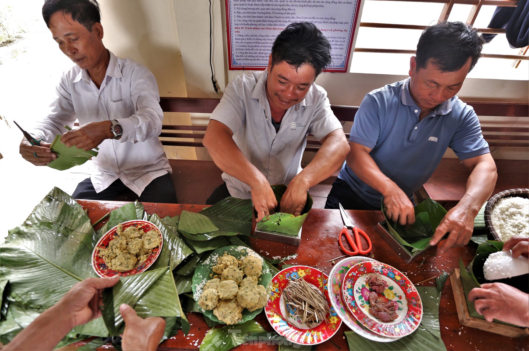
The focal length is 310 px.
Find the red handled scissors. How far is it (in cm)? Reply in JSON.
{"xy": [348, 237], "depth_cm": 87.7}
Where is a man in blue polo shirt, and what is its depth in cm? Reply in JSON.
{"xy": [419, 136], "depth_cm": 112.4}
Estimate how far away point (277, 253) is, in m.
0.84
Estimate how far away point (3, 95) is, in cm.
160.4
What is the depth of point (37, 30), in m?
1.31
